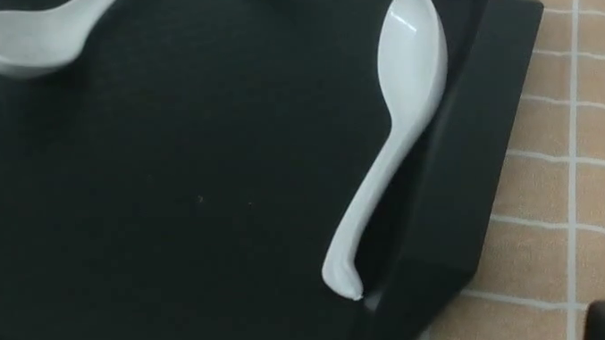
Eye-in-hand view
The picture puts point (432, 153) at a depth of 0.310 m.
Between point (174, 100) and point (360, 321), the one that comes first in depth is point (360, 321).
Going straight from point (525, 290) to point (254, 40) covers 0.180 m.
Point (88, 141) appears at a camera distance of 0.350 m.
